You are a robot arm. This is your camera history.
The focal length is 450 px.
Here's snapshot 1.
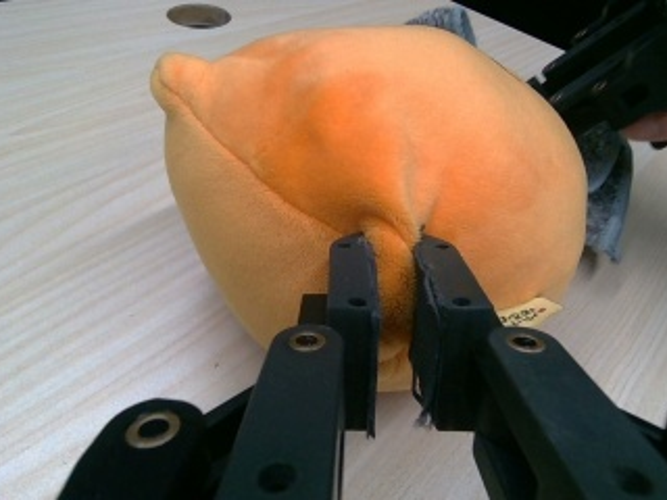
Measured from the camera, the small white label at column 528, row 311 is 0.111 metres away.
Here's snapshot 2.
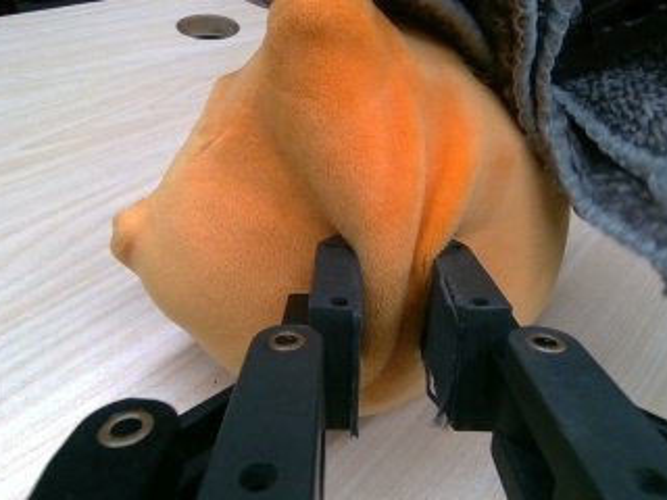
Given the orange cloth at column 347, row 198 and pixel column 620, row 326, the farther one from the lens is pixel column 620, row 326.
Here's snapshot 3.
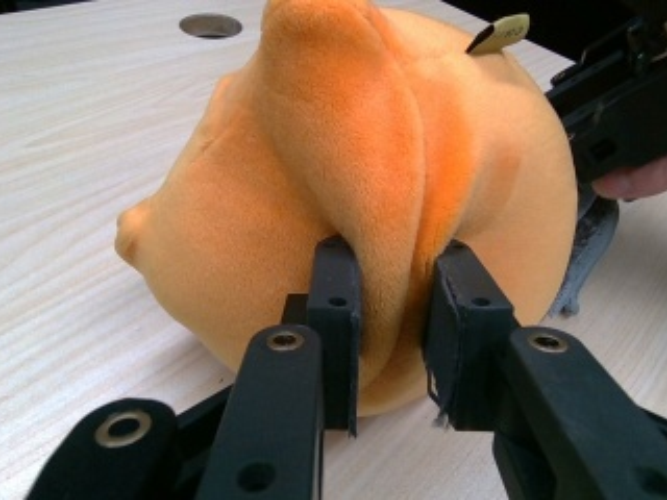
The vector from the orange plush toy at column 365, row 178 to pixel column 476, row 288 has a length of 0.029 metres.
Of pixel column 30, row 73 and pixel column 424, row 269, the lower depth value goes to pixel column 424, row 269.
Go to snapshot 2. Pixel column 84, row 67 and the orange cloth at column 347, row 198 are 0.300 metres apart.
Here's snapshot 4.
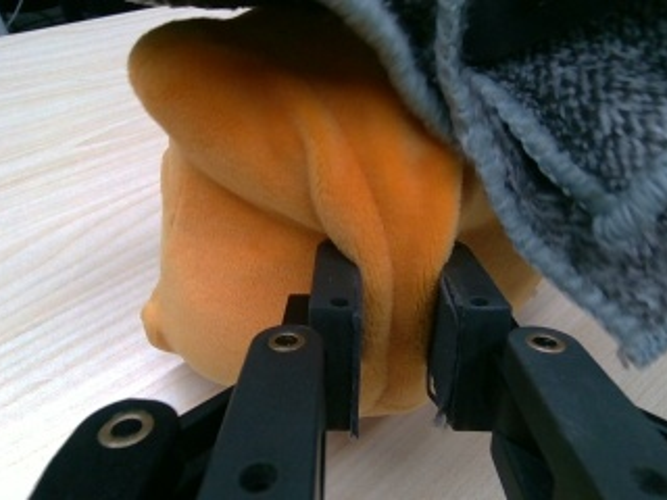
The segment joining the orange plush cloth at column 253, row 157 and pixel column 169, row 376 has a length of 0.110 metres.
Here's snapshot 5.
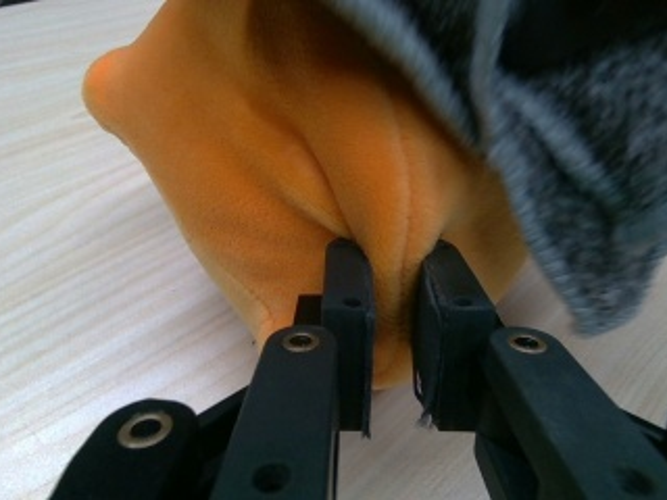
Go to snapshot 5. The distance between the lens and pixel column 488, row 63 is 0.081 metres.
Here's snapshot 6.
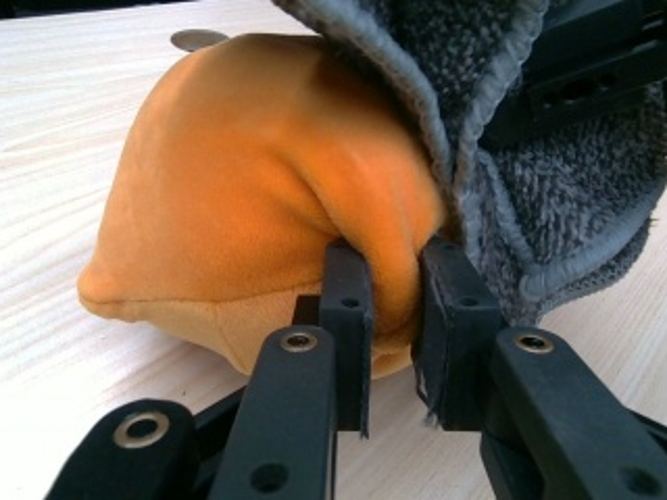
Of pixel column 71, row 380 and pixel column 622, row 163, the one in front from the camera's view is pixel column 622, row 163.
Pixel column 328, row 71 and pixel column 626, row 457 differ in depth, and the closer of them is pixel column 626, row 457.
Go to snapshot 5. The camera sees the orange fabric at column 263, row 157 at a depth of 0.094 metres.
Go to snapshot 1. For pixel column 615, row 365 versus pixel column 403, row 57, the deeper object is pixel column 615, row 365.
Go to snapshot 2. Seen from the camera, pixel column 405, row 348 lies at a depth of 0.099 metres.
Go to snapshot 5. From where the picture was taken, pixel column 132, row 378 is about 0.154 metres away.
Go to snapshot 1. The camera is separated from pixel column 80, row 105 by 0.265 metres.
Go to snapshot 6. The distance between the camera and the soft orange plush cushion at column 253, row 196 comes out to 0.095 metres.
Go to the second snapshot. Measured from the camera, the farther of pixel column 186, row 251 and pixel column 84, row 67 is pixel column 84, row 67.
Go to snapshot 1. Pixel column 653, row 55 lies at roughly 0.154 metres from the camera.
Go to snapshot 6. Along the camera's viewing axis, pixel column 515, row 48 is 0.088 metres out.
